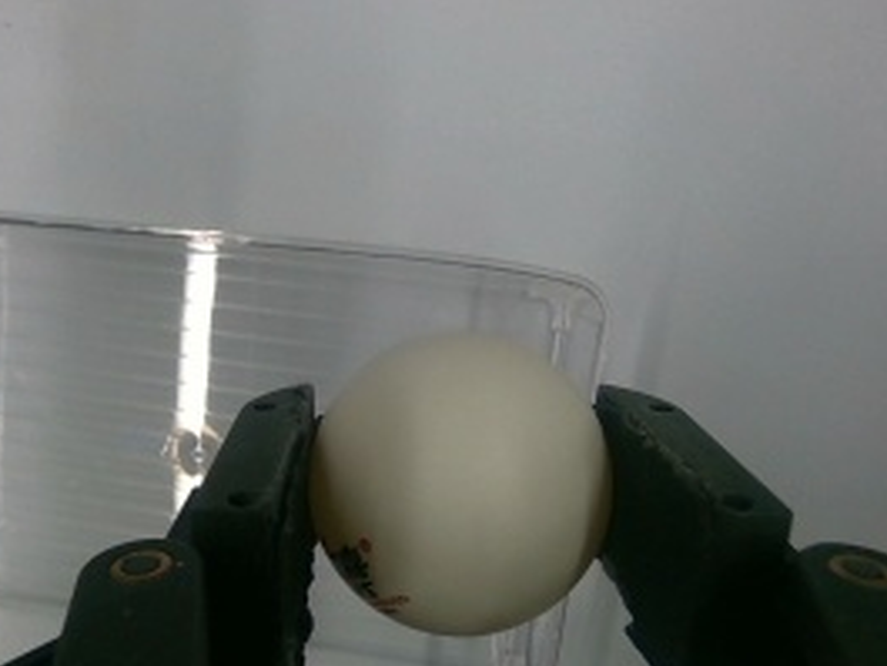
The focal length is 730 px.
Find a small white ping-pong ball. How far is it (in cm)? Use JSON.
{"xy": [456, 490], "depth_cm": 7.4}
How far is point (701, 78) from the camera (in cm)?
23.9
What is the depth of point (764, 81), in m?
0.237
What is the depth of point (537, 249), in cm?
25.6
